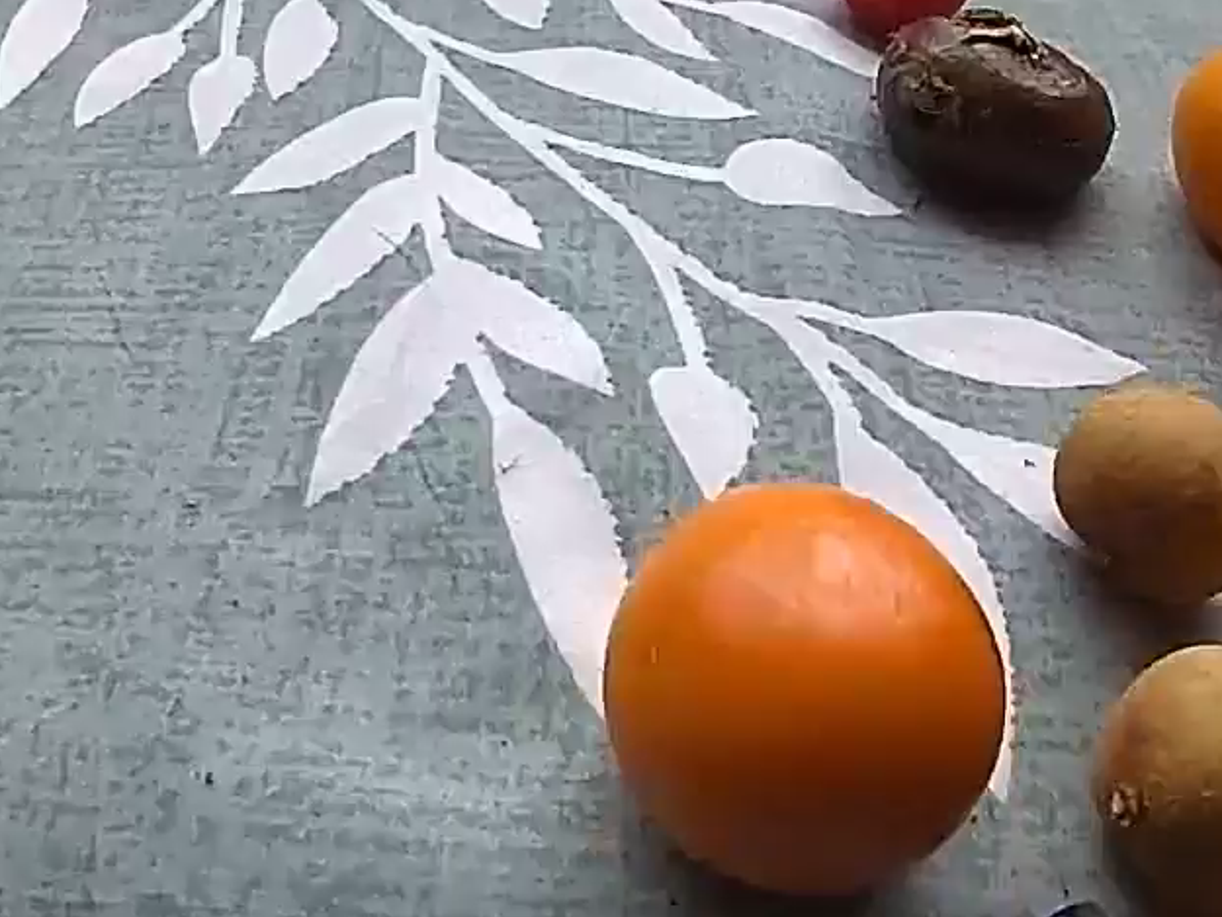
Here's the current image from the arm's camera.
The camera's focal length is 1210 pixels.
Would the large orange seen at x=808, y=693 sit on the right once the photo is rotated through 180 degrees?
no

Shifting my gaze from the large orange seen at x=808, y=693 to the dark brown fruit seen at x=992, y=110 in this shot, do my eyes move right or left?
right

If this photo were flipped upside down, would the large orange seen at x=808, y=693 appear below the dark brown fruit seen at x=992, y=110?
no

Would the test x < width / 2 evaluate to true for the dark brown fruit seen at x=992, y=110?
no

